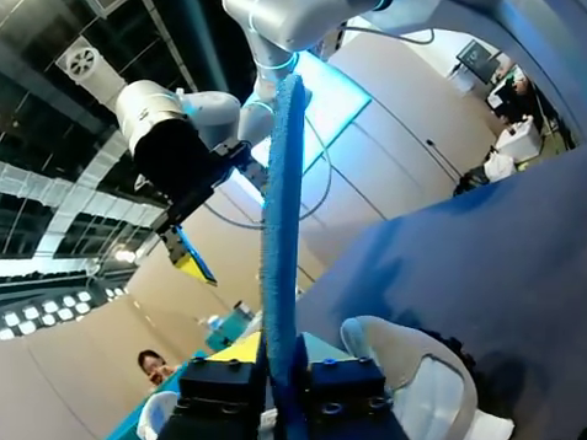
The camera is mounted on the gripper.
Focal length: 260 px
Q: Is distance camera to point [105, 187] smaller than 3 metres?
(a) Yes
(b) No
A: b
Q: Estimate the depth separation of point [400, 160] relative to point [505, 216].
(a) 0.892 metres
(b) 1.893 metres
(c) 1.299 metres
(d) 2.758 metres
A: b
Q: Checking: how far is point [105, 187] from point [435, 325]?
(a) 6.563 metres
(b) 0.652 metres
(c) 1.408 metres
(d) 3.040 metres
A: a
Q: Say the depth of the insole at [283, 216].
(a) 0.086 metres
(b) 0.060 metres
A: a
